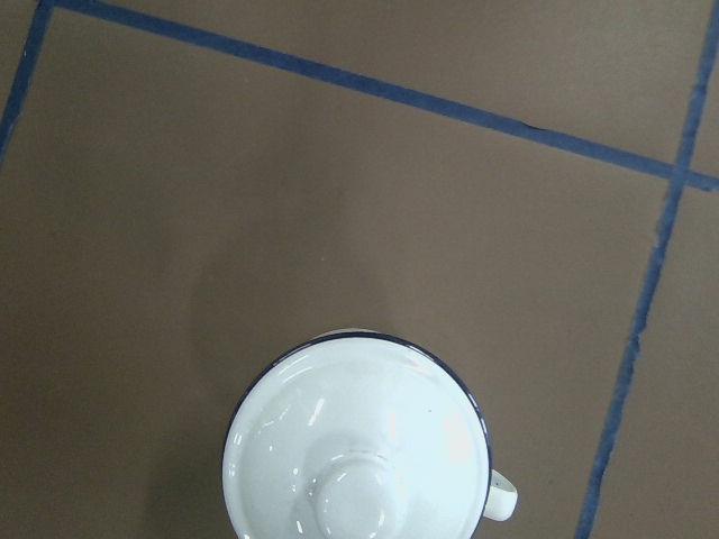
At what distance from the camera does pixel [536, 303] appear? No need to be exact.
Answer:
Somewhere near 12 inches.
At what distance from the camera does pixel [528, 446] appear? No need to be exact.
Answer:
Somewhere near 12 inches.
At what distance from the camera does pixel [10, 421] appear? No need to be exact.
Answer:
Somewhere near 12 inches.
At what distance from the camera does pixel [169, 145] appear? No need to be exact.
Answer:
Somewhere near 12 inches.
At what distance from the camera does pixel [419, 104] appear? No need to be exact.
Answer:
Somewhere near 12 inches.
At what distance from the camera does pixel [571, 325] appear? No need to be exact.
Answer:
Somewhere near 13 inches.
